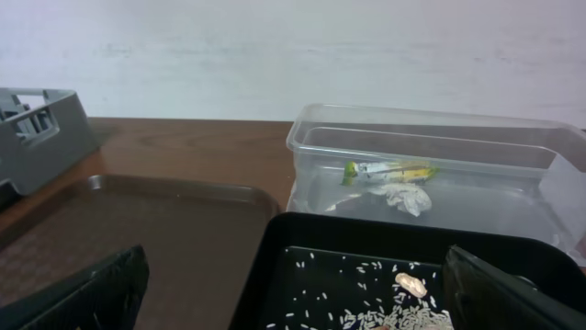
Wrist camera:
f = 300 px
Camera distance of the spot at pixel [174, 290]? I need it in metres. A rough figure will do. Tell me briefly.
The depth of the spot at pixel [174, 290] is 0.28 metres.
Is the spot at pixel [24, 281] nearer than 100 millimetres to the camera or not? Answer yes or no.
No.
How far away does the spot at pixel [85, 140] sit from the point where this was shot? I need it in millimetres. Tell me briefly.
The camera is separated from the spot at pixel [85, 140] by 507 millimetres.
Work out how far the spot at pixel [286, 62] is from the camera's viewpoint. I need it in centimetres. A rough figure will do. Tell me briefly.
The spot at pixel [286, 62] appears at a camera distance of 56 centimetres.
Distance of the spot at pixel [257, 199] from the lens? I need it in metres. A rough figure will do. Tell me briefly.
The spot at pixel [257, 199] is at a depth of 0.39 metres.
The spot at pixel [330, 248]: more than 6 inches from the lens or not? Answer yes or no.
Yes.
